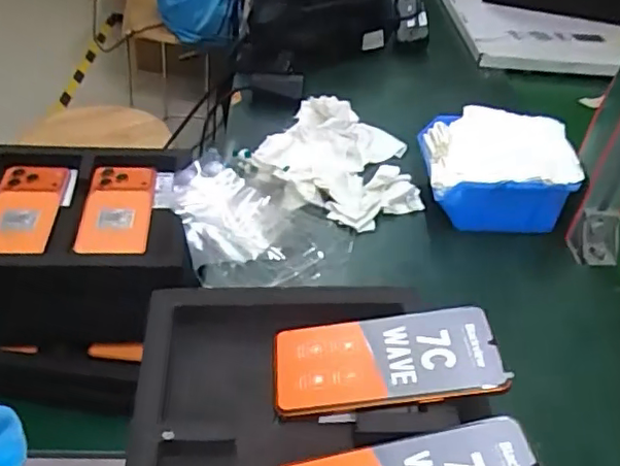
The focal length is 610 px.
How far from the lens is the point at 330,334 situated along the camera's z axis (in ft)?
1.543

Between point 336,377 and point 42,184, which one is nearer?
point 336,377

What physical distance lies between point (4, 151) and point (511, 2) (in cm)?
80.8

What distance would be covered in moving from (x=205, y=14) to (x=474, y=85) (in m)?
0.706

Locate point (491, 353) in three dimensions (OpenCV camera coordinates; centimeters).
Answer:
(13.1, 8.6, 44.3)

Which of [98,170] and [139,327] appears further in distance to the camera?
[98,170]

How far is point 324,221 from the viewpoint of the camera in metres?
0.607

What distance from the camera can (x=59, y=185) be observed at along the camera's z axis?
2.288ft

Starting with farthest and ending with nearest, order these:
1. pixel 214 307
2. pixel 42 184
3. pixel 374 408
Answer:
1. pixel 42 184
2. pixel 214 307
3. pixel 374 408

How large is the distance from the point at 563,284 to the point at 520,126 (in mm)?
181

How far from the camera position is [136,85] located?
1848 mm

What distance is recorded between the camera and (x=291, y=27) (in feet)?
2.708

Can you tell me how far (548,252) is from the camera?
1.971 feet

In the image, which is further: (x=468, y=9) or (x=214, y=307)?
(x=468, y=9)

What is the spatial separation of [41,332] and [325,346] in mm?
360

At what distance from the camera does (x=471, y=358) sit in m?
0.441

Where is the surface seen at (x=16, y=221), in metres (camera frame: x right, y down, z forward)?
(-0.317, -0.013, 0.649)

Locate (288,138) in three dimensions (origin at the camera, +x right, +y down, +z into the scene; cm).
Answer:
(-2.4, -10.6, 68.4)

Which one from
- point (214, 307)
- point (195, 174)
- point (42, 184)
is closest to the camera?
point (214, 307)

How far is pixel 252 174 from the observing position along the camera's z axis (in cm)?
65.3

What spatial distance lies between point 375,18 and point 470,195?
1.222ft

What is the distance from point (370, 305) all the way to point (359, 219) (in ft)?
0.461

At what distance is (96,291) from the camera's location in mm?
619
